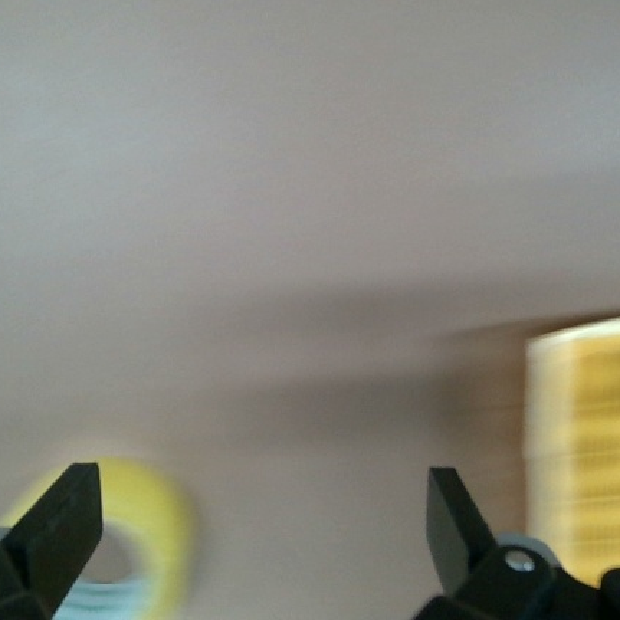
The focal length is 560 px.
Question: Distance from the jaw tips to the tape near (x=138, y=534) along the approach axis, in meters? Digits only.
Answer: 0.18

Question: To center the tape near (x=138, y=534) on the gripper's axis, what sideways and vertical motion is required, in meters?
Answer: left 0.10 and down 0.13

